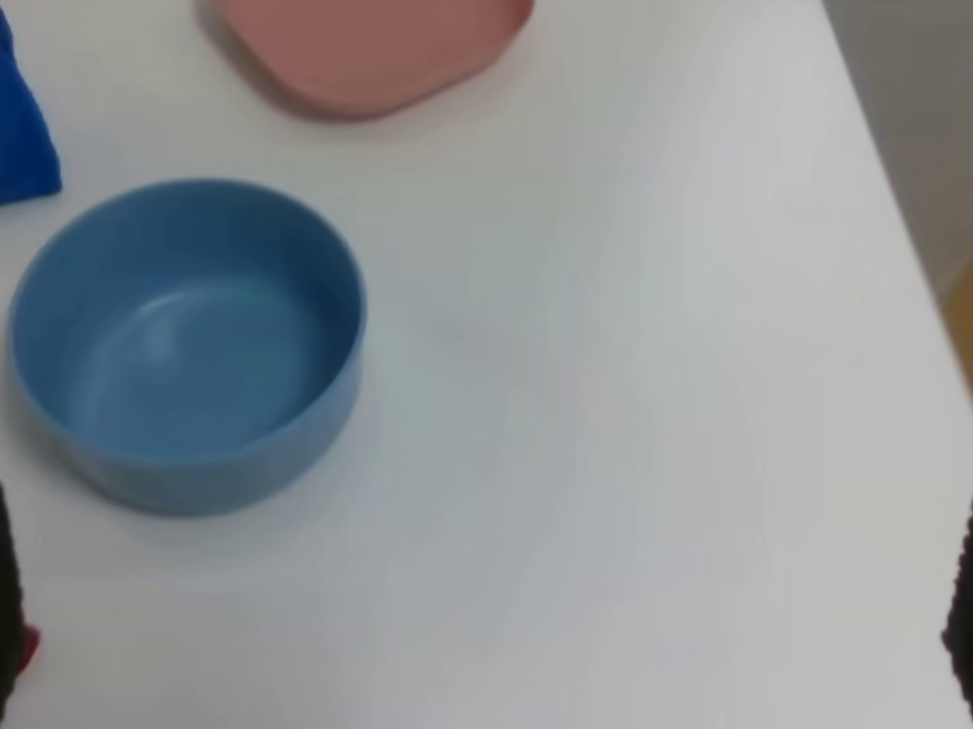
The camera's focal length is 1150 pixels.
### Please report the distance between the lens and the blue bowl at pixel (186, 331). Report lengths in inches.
16.5 in or so.

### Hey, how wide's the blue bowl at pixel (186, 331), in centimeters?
Roughly 11.5 cm.

